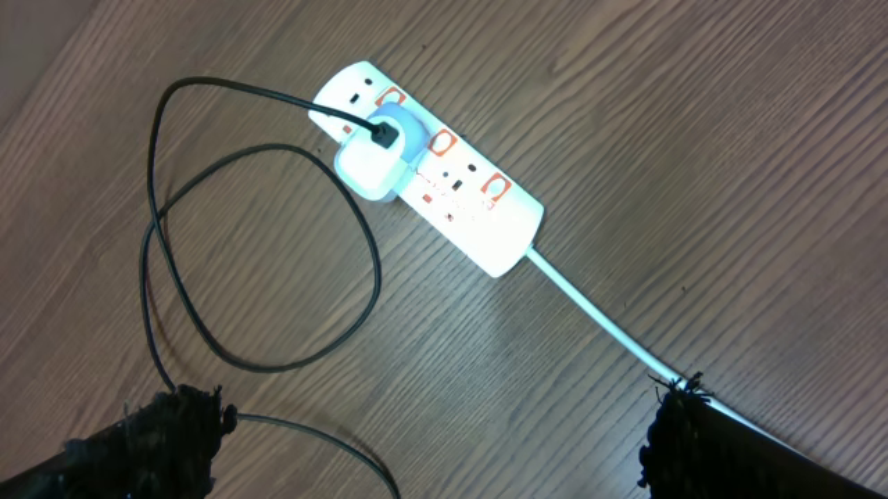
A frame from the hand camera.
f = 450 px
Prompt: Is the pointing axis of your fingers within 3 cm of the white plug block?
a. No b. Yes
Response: a

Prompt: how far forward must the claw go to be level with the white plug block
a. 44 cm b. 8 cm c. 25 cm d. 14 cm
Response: c

